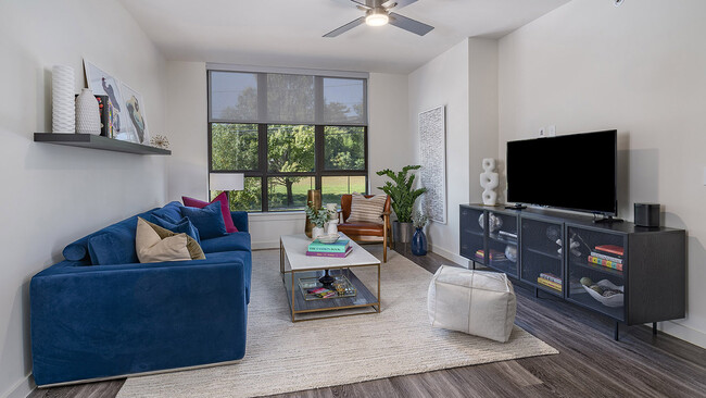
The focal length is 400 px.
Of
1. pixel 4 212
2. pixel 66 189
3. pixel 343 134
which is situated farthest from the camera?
pixel 343 134

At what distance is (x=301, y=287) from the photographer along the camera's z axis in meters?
3.51

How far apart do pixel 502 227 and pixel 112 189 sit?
3.44 meters

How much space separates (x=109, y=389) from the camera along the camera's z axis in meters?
2.11

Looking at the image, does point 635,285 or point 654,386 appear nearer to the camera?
point 654,386

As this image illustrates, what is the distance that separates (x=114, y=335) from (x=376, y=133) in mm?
4753

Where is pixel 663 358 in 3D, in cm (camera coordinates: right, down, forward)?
(186, 95, 239)

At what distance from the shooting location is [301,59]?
5.32m

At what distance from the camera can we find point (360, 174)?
6.27 metres

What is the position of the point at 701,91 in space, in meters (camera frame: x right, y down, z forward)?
(2.20, -0.68, 2.53)

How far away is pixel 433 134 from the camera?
5430 millimetres

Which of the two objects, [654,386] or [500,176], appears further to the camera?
[500,176]

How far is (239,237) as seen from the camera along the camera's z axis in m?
3.92

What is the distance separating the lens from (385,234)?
193 inches

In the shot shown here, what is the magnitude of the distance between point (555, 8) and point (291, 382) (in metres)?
3.83

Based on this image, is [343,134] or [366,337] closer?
[366,337]

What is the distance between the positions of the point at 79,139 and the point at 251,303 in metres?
1.84

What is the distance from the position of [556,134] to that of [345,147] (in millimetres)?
3193

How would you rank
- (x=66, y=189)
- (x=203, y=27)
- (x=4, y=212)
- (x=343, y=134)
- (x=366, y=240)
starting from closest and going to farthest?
1. (x=4, y=212)
2. (x=66, y=189)
3. (x=203, y=27)
4. (x=366, y=240)
5. (x=343, y=134)

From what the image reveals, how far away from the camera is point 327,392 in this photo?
6.79 feet

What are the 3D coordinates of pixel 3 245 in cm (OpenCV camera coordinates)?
(-165, 22, 188)

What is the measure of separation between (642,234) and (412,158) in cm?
391

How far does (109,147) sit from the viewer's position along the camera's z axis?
264cm
